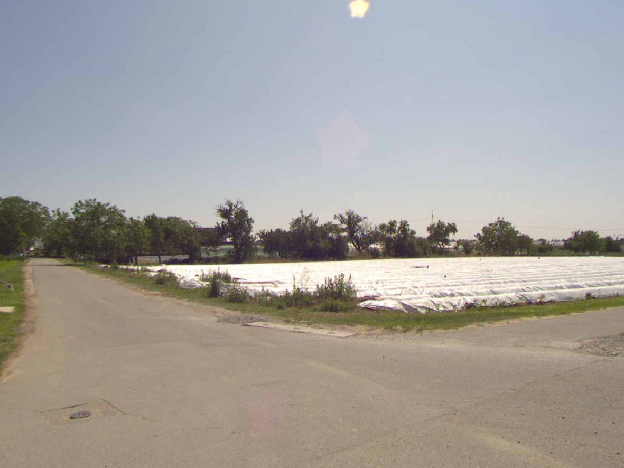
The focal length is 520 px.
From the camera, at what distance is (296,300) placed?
1571 centimetres

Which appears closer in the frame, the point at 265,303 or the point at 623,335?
the point at 623,335

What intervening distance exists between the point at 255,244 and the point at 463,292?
60.4 metres

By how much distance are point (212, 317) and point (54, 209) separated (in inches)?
2375

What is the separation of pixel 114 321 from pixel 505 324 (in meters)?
8.52

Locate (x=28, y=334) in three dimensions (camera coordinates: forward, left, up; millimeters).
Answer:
(9891, 5607, -1907)

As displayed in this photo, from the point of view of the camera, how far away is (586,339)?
9295 millimetres

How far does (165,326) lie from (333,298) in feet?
16.2

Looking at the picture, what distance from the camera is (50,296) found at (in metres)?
18.1

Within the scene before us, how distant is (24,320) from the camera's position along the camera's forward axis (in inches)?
465

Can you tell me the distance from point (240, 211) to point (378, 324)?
67.9 meters

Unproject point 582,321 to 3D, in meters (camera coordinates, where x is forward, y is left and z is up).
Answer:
(12.00, -5.87, -1.84)

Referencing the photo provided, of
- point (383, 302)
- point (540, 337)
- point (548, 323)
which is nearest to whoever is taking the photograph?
point (540, 337)

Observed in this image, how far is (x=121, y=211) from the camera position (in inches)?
2662

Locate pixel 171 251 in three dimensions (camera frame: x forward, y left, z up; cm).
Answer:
(7528, 2067, -246)

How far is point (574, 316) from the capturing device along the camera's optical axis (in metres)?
13.0

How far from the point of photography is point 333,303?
1411 cm

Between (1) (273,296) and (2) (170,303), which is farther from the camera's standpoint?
(1) (273,296)

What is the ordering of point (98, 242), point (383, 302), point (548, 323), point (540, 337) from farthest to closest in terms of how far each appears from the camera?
point (98, 242), point (383, 302), point (548, 323), point (540, 337)

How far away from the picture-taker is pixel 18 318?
39.5ft

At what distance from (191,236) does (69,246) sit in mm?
17541

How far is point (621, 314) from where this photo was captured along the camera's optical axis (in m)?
13.5

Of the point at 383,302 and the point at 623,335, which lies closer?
the point at 623,335
